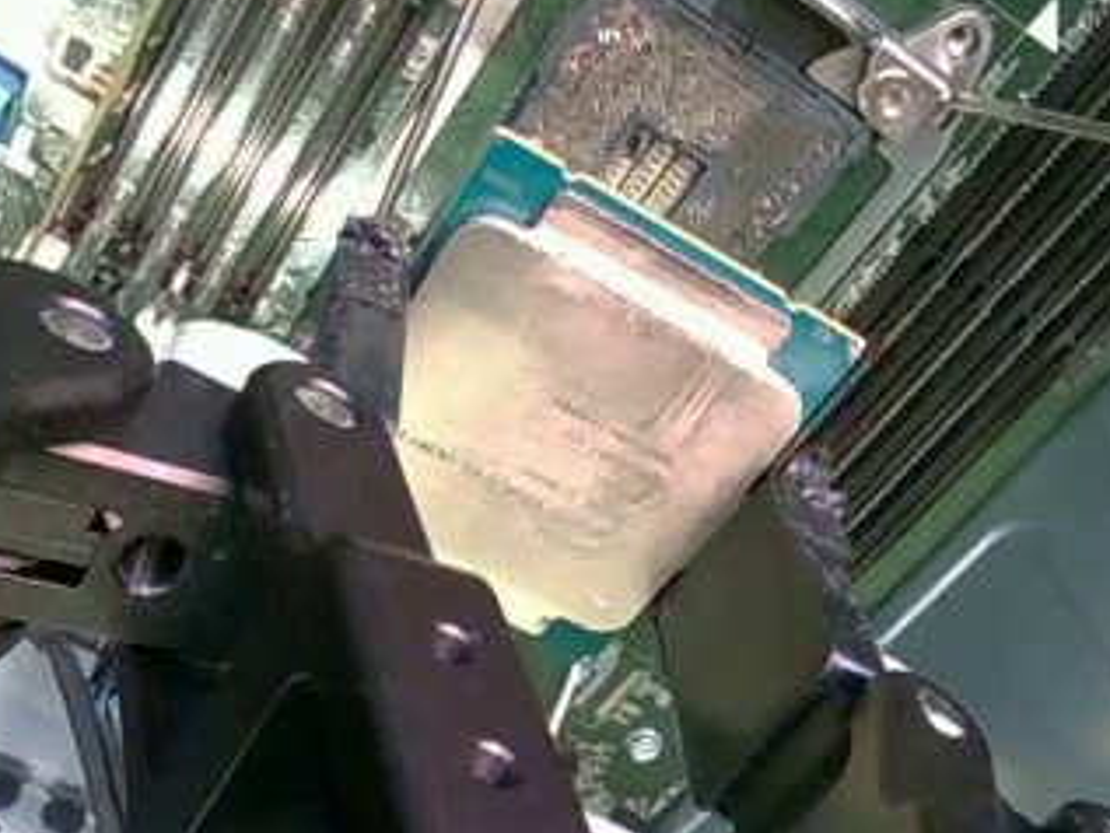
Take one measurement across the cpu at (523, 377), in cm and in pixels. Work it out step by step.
Physical size ≈ 4.2 cm
Edge pixels: (407, 305), (734, 509)
Size in the image = √((734 - 407)² + (509 - 305)²) = 385 px
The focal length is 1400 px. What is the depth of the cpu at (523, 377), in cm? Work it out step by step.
Distance = focal length · physical size / size in the image = 1400 · 4.2 / 385 = 15.3 cm
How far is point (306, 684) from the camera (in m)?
0.086
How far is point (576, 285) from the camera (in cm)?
13.7
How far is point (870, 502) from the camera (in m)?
0.260
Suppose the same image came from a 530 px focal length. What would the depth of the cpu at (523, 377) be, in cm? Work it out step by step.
Distance = focal length · physical size / size in the image = 530 · 4.2 / 385 = 5.8 cm
